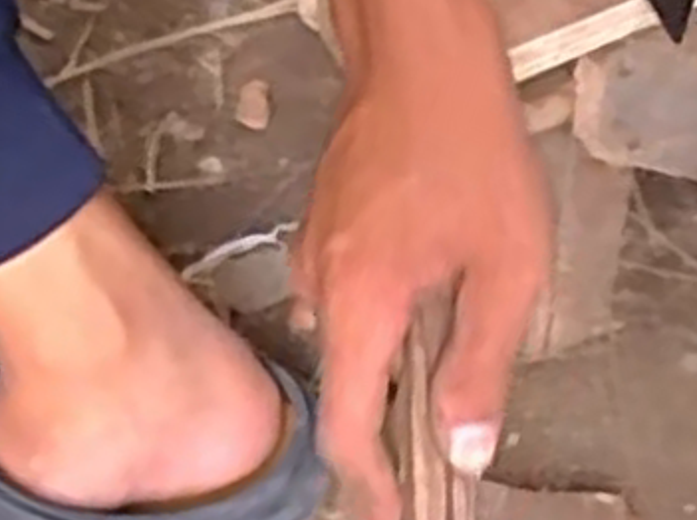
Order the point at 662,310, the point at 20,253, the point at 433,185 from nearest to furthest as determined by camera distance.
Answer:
the point at 433,185
the point at 20,253
the point at 662,310

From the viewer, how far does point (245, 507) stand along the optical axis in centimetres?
59.1

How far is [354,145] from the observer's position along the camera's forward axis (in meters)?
0.409

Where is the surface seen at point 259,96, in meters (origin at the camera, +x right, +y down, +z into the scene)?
(-0.050, -0.092, 0.789)

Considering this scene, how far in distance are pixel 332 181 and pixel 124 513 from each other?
222mm

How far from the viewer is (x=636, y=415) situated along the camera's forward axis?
0.648 meters

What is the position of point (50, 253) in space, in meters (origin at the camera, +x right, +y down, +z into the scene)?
(-0.114, -0.003, 0.536)

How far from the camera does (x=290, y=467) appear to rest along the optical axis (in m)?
0.600

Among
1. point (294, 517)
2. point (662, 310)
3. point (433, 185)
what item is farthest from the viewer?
point (662, 310)

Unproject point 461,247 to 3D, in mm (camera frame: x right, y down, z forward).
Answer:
(32, -4, 398)

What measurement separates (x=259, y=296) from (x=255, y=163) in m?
0.092

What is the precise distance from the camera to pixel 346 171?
0.408 m

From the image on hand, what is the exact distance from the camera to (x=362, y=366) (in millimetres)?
403

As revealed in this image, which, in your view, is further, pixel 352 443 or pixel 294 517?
pixel 294 517

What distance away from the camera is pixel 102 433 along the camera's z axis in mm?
561

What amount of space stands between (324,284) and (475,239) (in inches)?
1.82

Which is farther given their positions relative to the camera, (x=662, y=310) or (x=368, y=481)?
(x=662, y=310)

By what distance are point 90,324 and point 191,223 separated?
0.683 feet

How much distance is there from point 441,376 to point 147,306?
0.183m

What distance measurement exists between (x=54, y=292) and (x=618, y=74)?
0.747 ft

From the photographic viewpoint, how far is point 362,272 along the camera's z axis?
1.313ft

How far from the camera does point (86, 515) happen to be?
0.556 m

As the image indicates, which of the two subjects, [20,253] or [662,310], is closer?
[20,253]
